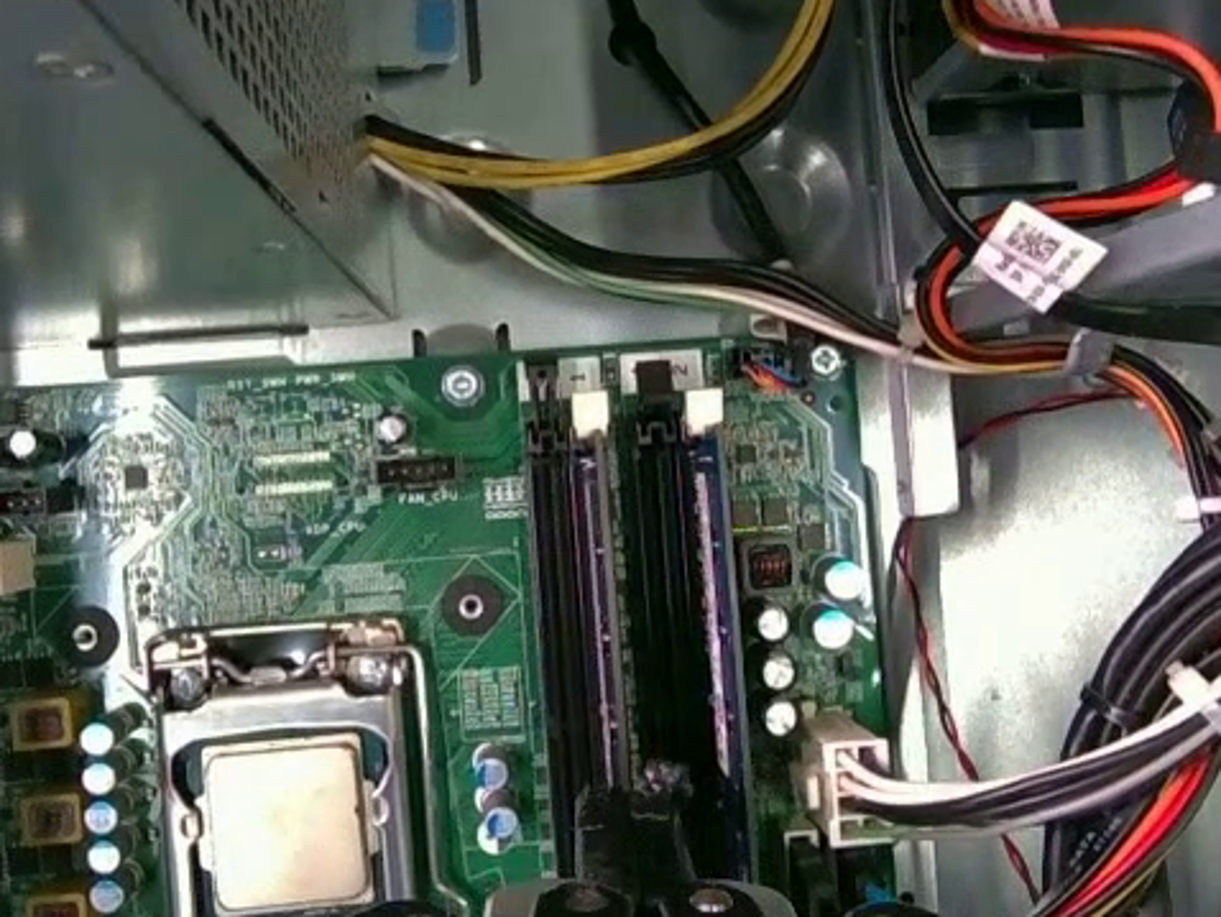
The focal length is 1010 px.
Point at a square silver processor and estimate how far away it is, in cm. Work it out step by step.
Location: (289, 841)
Edge pixels: (276, 741), (294, 911)
Size in the image = sqrt((294 - 276)^2 + (911 - 741)^2) = 171 px
True size ≈ 3.3 cm
Distance from the camera = focal length * true size / size in the image = 1010 * 3.3 / 171 = 19.5 cm
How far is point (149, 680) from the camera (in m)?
0.193
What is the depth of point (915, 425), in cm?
21.0
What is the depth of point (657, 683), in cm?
19.5
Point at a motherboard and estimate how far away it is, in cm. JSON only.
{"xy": [151, 675], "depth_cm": 19.3}
